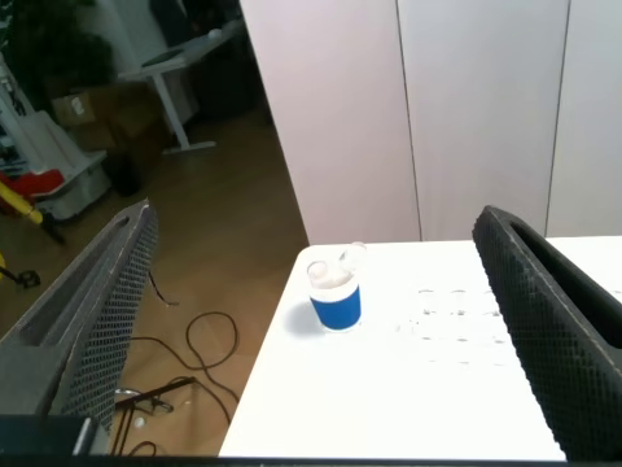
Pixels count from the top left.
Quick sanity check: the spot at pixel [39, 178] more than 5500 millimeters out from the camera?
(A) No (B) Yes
(A)
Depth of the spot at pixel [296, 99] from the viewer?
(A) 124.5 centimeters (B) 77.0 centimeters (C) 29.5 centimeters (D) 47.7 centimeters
(A)
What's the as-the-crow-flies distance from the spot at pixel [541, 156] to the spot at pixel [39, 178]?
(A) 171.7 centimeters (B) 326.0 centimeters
(B)
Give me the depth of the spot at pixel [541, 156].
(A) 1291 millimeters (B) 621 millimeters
(A)
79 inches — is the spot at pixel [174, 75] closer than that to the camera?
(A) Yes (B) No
(B)
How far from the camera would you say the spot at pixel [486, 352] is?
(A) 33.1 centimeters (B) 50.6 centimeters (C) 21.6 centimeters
(B)
